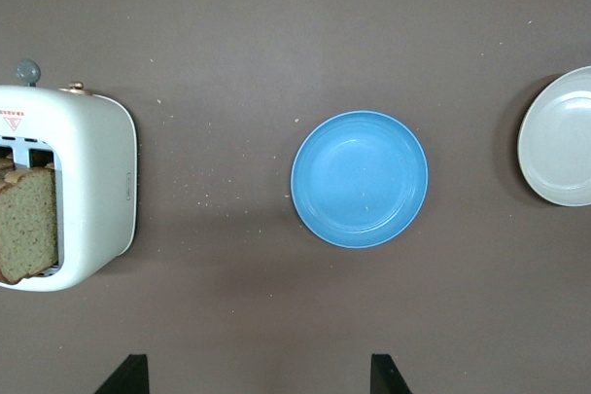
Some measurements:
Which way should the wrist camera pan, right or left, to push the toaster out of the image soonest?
Right.
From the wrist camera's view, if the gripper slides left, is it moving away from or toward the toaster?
Toward.
